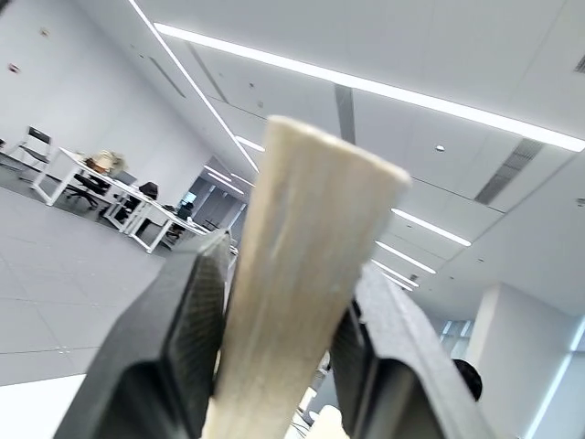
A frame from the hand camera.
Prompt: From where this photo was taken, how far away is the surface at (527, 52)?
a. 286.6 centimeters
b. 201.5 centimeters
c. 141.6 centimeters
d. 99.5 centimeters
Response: c

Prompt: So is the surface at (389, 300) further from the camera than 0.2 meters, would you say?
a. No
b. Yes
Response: a

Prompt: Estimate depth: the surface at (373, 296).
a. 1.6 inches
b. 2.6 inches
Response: b

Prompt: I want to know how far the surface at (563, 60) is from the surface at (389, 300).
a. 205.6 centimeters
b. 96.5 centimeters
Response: a

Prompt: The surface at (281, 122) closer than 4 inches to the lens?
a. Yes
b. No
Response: a

